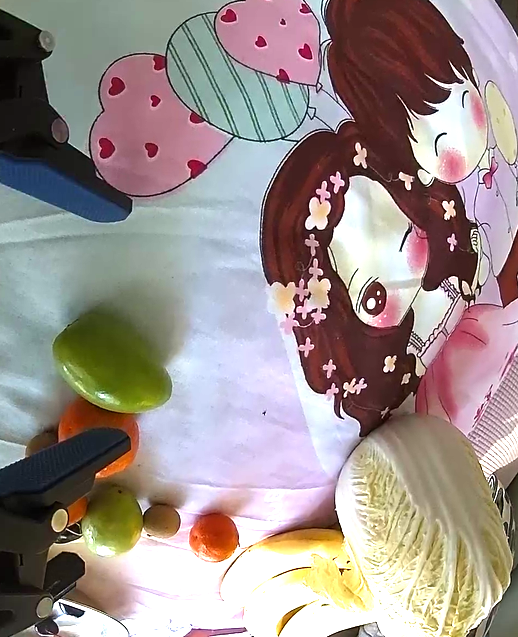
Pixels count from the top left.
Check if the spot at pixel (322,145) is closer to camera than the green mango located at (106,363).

No.

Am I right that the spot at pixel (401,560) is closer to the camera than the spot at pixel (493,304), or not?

Yes.

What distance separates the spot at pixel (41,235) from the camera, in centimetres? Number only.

11.5

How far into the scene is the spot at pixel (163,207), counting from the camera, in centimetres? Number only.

13.2

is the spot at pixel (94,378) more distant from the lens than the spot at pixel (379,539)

No.

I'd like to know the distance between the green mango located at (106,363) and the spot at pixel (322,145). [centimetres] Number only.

14.3

